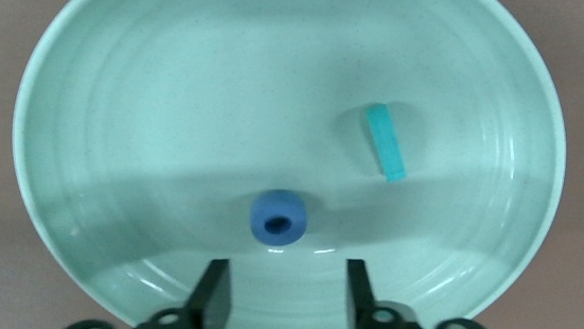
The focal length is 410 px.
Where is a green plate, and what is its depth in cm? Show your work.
Pixel: (99, 56)
Edges: (38, 232), (534, 48)
Apparent size = sqrt((534 - 38)**2 + (232 - 48)**2) = 529 px
True size ~ 18.8 cm
Distance from the camera = focal length * true size / apparent size = 410 * 18.8 / 529 = 14.6 cm
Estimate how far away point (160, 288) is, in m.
0.195
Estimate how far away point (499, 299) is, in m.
0.217
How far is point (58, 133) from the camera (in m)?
0.148
